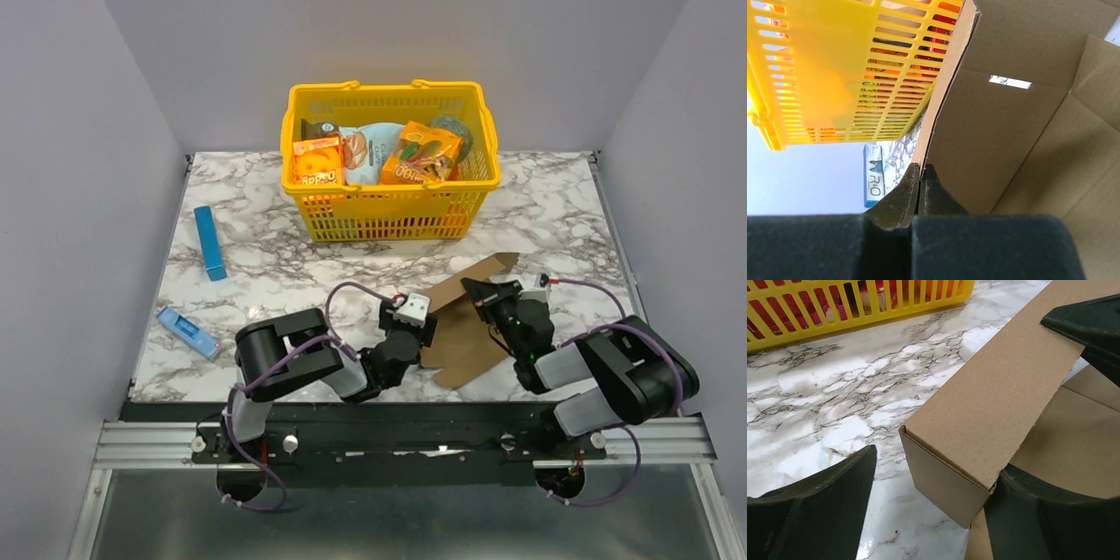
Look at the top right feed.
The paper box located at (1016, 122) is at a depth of 0.170 m.
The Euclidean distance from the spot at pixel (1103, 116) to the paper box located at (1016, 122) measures 0.049 m.
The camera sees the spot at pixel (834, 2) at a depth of 0.208 m.
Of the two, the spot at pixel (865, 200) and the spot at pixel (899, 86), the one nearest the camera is the spot at pixel (899, 86).
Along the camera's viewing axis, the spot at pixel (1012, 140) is 0.179 m out.
